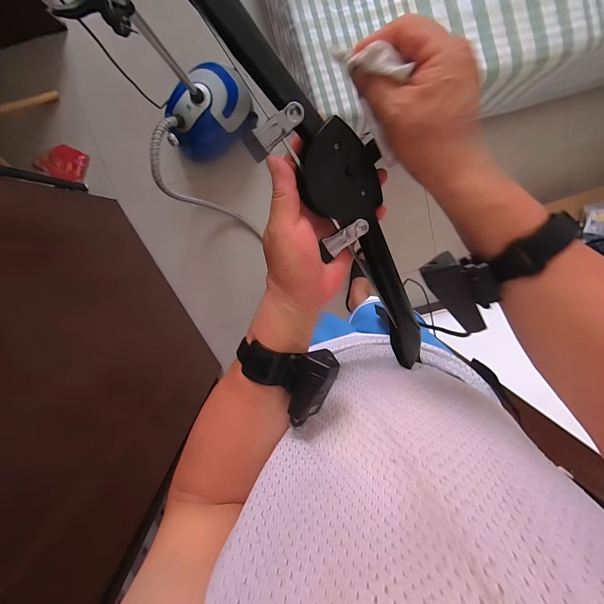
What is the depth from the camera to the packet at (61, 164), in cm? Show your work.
Edge pixels: (34, 161), (85, 175)
Real span across the view ≈ 20.9 cm
Span in pixels = √((85 - 34)² + (175 - 161)²) = 53 px
Focal length ≈ 310 px
Distance = focal length · real span / span in pixels = 310 · 20.9 / 53 = 122.2 cm
